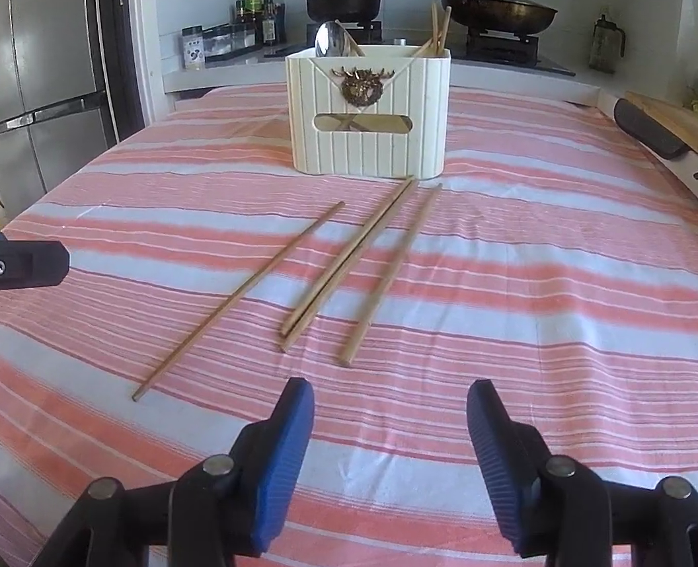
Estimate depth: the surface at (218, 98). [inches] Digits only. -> 29.8
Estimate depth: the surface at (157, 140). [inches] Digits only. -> 22.0
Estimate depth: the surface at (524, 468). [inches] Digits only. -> 2.9
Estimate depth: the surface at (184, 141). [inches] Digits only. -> 21.1
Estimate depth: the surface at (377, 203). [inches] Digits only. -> 14.2
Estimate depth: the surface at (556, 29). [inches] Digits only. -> 40.8
